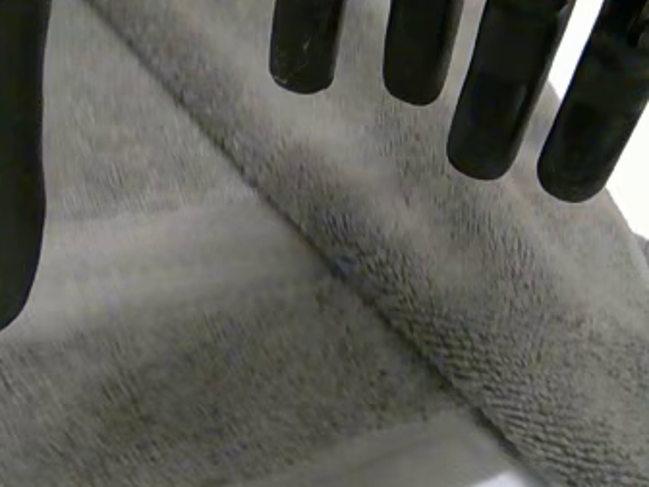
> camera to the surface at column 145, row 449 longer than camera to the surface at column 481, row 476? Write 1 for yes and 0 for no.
0
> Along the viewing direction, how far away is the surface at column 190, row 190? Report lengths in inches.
9.2in or so.
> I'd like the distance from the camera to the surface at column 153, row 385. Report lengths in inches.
Depth: 7.4in.
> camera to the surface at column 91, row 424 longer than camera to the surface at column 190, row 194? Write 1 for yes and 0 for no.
0
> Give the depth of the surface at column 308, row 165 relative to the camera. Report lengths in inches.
Estimated at 9.9in.
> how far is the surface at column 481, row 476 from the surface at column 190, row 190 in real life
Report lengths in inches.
Roughly 4.7in in a straight line.
